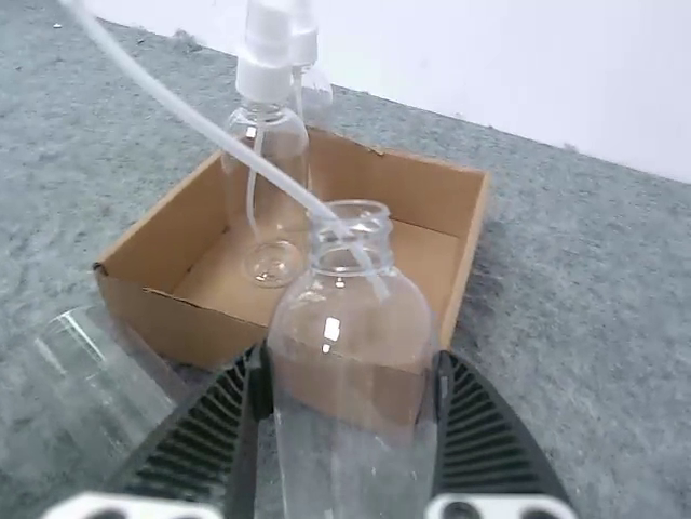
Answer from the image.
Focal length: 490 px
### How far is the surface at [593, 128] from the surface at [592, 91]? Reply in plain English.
They're about 0.031 meters apart.

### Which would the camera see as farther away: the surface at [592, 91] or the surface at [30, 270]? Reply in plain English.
Farther: the surface at [592, 91]

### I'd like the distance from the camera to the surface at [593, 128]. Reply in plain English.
Its depth is about 0.415 meters.

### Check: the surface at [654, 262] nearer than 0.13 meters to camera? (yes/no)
No.

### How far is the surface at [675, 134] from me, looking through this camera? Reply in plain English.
It's 0.395 meters away.

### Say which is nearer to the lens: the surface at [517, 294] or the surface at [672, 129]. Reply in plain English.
I'd say the surface at [517, 294].

